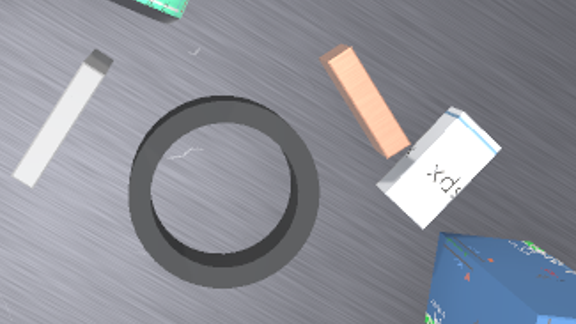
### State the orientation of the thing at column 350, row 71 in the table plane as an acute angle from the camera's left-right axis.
58 degrees

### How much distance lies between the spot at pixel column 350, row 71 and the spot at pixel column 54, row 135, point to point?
15.5cm

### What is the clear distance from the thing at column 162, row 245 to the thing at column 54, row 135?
3.5cm

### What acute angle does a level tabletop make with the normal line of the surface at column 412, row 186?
89 degrees

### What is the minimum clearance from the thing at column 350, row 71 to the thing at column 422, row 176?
1.0cm

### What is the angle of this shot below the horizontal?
76 degrees

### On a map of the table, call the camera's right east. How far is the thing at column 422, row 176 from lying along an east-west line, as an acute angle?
46 degrees

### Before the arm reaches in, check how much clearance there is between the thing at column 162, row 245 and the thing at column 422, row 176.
3.5cm

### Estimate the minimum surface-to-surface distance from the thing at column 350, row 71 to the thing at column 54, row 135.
10.8cm

